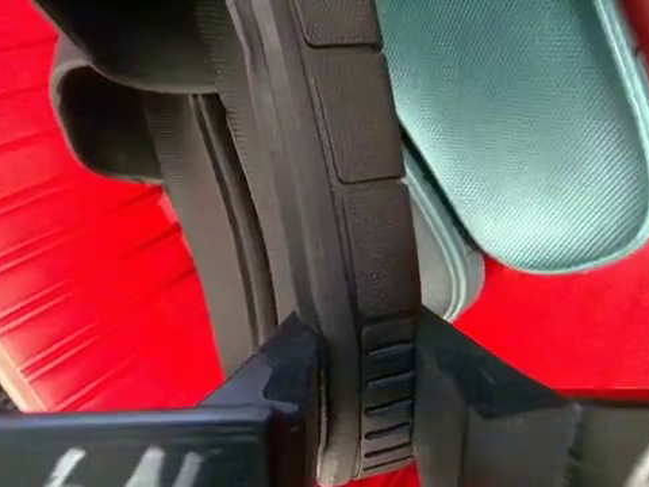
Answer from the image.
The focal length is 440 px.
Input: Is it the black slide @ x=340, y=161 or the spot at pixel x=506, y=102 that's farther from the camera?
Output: spot at pixel x=506, y=102
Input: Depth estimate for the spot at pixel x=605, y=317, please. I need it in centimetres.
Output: 19.9
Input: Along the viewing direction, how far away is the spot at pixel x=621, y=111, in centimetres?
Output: 14.3
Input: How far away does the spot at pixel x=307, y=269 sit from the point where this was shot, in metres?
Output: 0.085
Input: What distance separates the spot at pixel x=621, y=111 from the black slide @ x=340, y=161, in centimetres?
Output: 11.7
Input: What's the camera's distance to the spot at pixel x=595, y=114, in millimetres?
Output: 148
